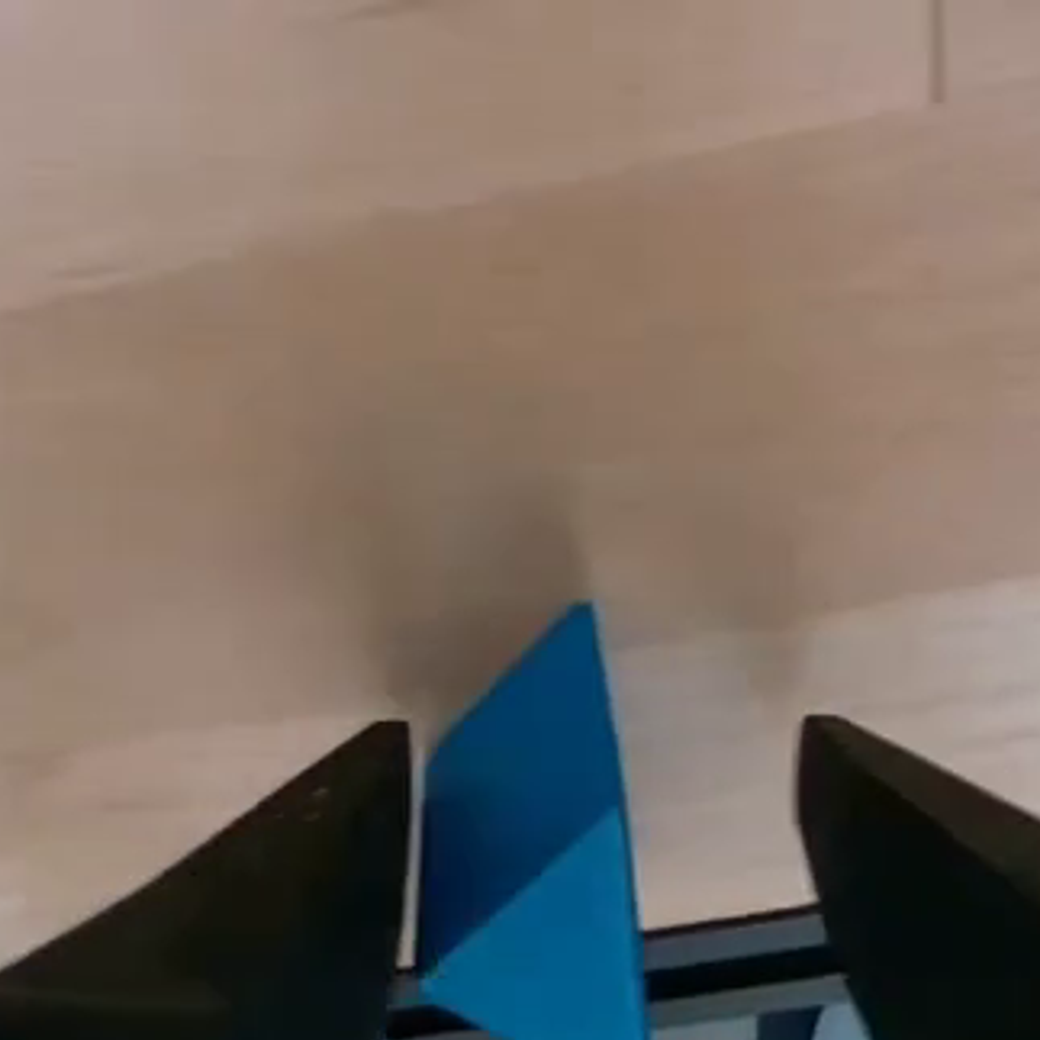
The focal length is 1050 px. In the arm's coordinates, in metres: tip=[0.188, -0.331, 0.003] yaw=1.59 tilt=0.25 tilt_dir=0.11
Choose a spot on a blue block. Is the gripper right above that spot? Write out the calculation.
Blue block: pixel (539, 854)
Going straight down, the gripper lands at: (593, 771)
Gap right in the picture ~ -0.007 m
Gap up in the picture ~ 0.008 m (measured parallel to the ground, though from here the point appears below the landing spot)
Picture right, in the arm's axes = (cos(yaw), sin(yaw)) = (cos(1.59), sin(1.59)) = (-0.019, 1.000)
Picture up, in the arm's axes = (-sin(yaw), cos(yaw)) = (-1.000, -0.019)
Move = gap right * picture right + gap up * picture up = -0.007 * (-0.019, 1.000) + 0.008 * (-1.000, -0.019) = (-0.008, -0.007) m
Goal = tip + move = (0.188, -0.331) + (-0.008, -0.007) = (0.180, -0.338) m
Length of the move = sqrt((-0.008)**2 + (-0.007)**2) = 0.011 m
Lined up (within 0.02 m)? 0.011 < 0.02, so yes
